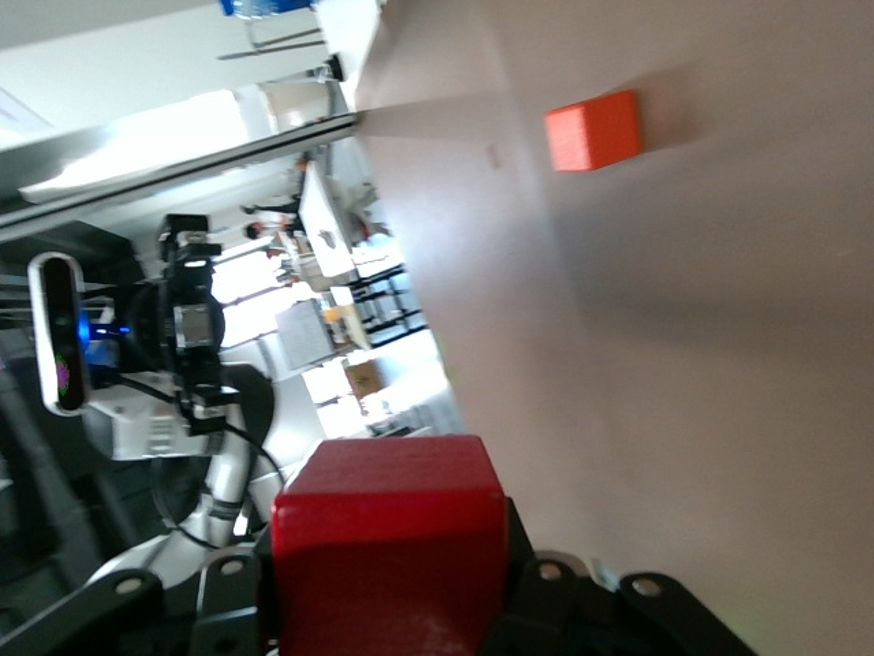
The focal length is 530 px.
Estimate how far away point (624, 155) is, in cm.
40.0
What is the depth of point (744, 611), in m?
0.52
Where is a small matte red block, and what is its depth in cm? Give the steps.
Location: (593, 133)
Edge pixels: (549, 145), (638, 122)
Span in pixels = √((638 − 549)² + (145 − 122)²) = 92 px
Real span ≈ 6.7 cm
Distance = focal length × real span / span in pixels = 530 × 6.7 / 92 = 38.6 cm
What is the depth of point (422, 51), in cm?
71.3
